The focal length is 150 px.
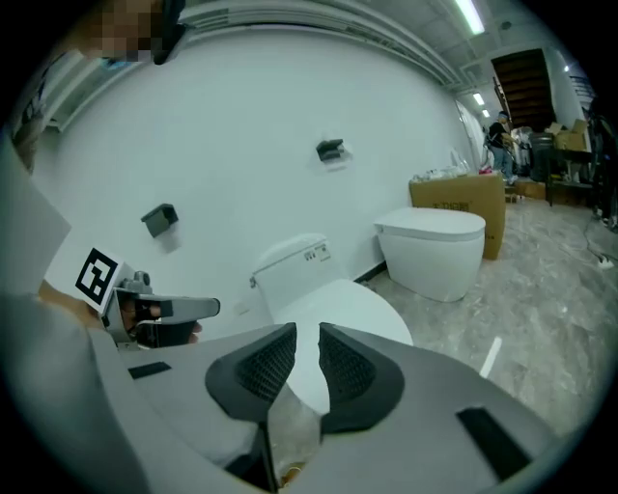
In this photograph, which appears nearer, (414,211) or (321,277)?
(321,277)

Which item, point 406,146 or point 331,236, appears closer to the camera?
point 331,236

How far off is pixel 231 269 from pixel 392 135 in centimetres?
177.0

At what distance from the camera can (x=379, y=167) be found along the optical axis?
3.485 feet

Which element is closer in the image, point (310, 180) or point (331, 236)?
point (310, 180)

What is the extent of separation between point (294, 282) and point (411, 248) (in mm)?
704

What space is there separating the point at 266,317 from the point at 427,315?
103.6 cm

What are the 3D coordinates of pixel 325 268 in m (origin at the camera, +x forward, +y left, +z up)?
(0.652, -0.080, -0.089)

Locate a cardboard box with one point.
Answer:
(459, 204)

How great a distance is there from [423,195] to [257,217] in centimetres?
144.1

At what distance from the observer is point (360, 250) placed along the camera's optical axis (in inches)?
44.18

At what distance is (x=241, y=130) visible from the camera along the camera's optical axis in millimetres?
696

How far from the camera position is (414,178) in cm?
120.9

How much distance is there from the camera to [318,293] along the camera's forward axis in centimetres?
54.9

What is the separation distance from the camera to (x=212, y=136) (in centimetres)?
64.6

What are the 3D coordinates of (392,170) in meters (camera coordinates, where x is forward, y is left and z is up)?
(1.114, -0.760, 0.712)

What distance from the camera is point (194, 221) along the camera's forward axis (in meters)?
0.711

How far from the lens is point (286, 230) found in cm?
90.2
